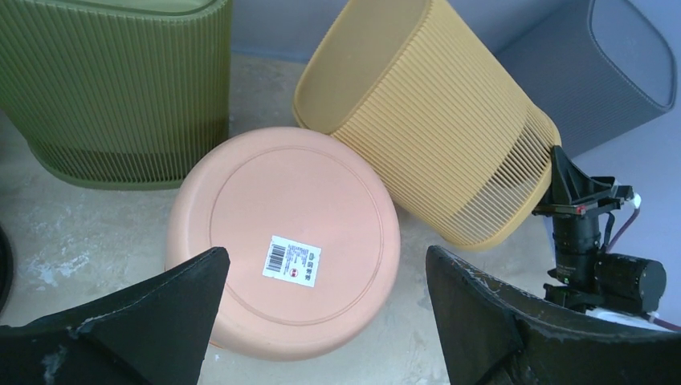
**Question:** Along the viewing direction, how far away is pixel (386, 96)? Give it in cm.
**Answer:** about 33.4 cm

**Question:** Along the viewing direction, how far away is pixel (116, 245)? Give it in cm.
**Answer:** about 44.3 cm

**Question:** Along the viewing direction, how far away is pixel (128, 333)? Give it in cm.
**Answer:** about 7.5 cm

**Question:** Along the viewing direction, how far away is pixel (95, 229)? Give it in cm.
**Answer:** about 43.9 cm

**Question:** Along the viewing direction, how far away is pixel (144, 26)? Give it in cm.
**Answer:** about 23.5 cm

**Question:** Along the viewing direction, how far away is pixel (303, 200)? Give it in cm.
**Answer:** about 29.7 cm

